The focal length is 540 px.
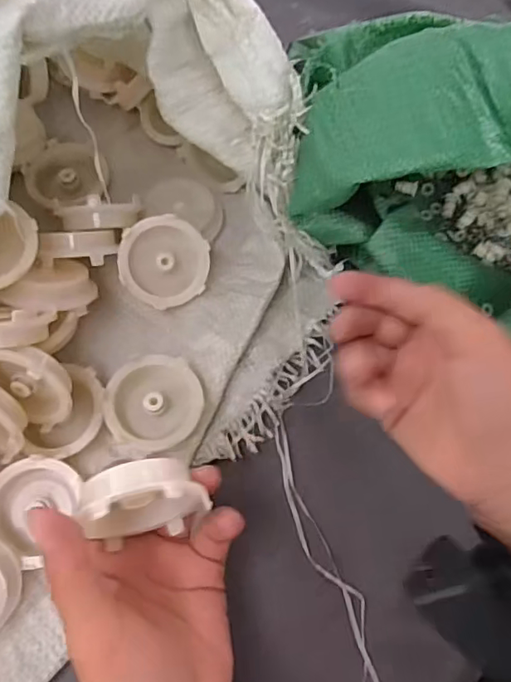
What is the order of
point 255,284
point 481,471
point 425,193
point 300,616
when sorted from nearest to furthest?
1. point 481,471
2. point 300,616
3. point 255,284
4. point 425,193

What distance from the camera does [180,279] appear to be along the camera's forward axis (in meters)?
0.364

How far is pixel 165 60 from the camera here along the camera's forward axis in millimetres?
314

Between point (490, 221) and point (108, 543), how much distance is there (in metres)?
0.328

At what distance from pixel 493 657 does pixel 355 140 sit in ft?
0.818

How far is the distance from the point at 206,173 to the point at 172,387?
16.8 centimetres

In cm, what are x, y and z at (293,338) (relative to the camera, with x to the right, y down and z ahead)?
(2.4, -0.2, 34.7)

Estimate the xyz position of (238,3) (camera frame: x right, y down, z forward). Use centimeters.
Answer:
(-1.0, -19.5, 31.3)

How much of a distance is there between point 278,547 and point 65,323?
0.180 metres

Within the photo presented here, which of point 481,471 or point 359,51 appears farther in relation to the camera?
point 359,51

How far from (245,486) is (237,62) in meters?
0.252

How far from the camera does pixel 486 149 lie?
0.305m

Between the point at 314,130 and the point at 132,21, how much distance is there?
0.111 meters

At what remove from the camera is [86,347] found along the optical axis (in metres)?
0.356

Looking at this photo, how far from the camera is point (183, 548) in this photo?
0.265 m

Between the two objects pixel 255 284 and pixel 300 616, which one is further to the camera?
pixel 255 284

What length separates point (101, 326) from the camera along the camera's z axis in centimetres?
36.2

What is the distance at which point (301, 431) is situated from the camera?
327 millimetres

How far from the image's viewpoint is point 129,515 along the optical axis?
0.850 feet

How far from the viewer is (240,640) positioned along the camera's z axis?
0.290 meters

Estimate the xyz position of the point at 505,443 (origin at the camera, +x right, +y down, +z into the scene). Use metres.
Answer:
(0.109, 0.045, 0.236)

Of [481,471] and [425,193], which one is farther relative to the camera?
[425,193]

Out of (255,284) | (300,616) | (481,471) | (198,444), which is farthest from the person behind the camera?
(255,284)
